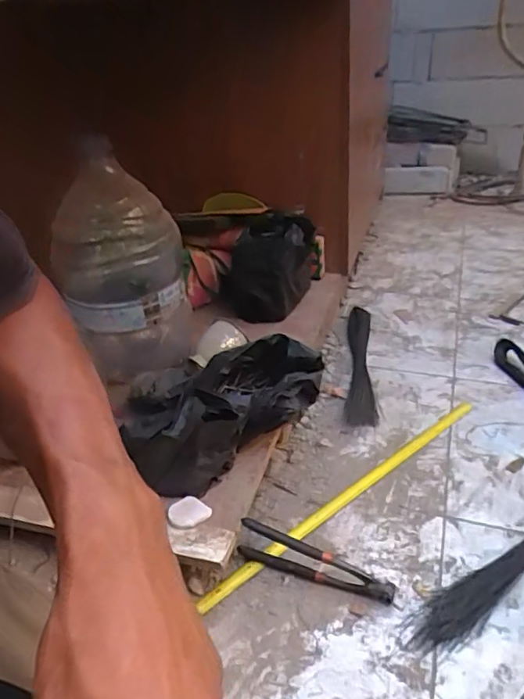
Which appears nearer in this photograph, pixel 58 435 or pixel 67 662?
pixel 67 662

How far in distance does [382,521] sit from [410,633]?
7.33 inches

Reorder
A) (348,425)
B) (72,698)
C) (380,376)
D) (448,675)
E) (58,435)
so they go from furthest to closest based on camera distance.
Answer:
(380,376)
(348,425)
(448,675)
(58,435)
(72,698)

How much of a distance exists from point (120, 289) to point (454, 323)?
0.879 metres

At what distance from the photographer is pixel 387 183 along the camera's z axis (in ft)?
7.612

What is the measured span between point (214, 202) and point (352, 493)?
3.033 feet

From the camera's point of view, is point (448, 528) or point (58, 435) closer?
point (58, 435)

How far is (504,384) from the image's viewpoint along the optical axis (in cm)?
115.1

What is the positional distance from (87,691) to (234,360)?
2.436 feet

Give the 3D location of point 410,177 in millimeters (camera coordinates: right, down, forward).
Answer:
(667, -772, 2406)

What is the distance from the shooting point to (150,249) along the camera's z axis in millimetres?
963

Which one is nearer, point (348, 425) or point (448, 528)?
point (448, 528)

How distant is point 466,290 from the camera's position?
156.0 centimetres

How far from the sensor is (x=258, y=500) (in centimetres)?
90.2

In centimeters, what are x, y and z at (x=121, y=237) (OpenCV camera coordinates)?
(-24.3, -19.4, 92.7)

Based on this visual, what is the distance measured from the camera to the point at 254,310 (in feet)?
4.078

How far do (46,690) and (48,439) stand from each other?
0.115m

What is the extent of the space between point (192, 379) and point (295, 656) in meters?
0.480

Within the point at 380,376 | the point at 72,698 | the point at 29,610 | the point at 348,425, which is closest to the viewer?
the point at 72,698

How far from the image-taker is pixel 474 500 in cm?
88.4

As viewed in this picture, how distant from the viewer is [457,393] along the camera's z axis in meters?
1.132

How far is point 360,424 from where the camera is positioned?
41.27 inches

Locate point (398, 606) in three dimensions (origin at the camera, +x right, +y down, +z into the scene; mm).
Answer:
(186, 350, 729)
